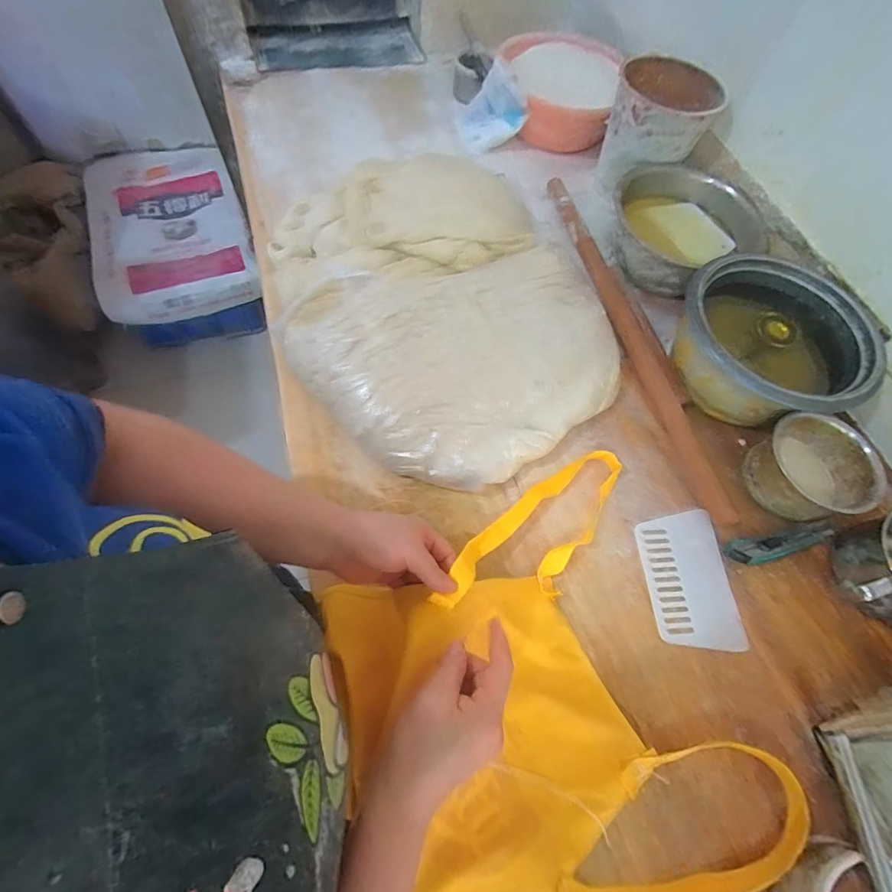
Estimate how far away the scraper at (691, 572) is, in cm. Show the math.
Edge pixels: (668, 515), (709, 650)
True size across the line of sight: about 17.0 cm
Size in the image = sqrt((709 - 668)^2 + (650 - 515)^2) = 141 px
Focal length: about 440 px
Distance from the camera = focal length * true size / size in the image = 440 * 17.0 / 141 = 53.0 cm
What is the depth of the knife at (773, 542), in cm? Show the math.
Edge pixels: (724, 555), (835, 532)
True size across the line of sight: about 13.8 cm
Size in the image = sqrt((835 - 724)^2 + (555 - 532)^2) = 113 px
Distance from the camera = focal length * true size / size in the image = 440 * 13.8 / 113 = 53.7 cm
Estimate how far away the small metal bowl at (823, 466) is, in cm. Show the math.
Edge pixels: (741, 472), (887, 473)
True size across the line of sight: about 18.3 cm
Size in the image = sqrt((887 - 741)^2 + (473 - 472)^2) = 146 px
Distance from the camera = focal length * true size / size in the image = 440 * 18.3 / 146 = 55.2 cm
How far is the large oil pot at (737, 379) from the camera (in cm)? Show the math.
Edge pixels: (670, 355), (886, 355)
True size across the line of sight: about 30.4 cm
Size in the image = 886 - 670 = 216 px
Distance from the camera = focal length * true size / size in the image = 440 * 30.4 / 216 = 61.9 cm
